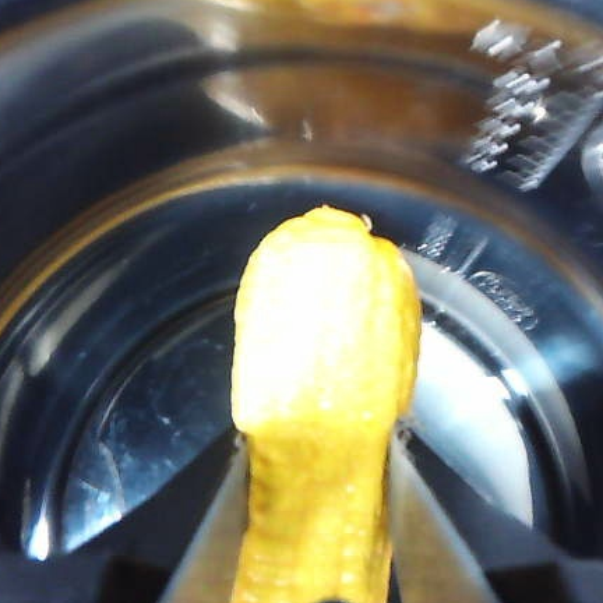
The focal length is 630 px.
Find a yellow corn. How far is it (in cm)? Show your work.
Pixel: (328, 303)
Endpoints: (239, 429), (389, 436)
Size in the image = sqrt((389 - 239)^2 + (436 - 429)^2) = 150 px
True size ≈ 2.9 cm
Distance from the camera = focal length * true size / size in the image = 630 * 2.9 / 150 = 12.2 cm
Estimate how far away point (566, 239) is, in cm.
13.3
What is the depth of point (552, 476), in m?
0.164
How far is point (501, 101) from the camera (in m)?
0.115
